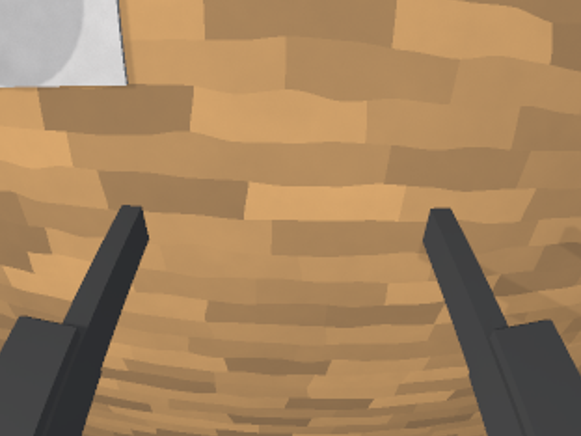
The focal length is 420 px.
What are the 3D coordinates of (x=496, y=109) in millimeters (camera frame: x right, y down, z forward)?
(116, -56, 207)

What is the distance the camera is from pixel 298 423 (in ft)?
1.526

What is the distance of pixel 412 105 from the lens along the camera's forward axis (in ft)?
0.675

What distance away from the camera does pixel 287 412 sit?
44.2cm

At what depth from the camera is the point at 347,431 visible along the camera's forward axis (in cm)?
48.6

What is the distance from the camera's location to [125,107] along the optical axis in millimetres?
207

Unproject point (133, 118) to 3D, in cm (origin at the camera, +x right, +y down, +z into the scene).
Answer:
(-8.7, -5.2, 21.1)

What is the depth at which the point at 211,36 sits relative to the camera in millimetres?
183

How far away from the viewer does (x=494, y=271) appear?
29.3cm

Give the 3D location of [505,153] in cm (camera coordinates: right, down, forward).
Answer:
(13.0, -3.4, 22.6)

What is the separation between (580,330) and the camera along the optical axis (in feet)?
1.218

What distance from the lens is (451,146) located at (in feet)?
0.728
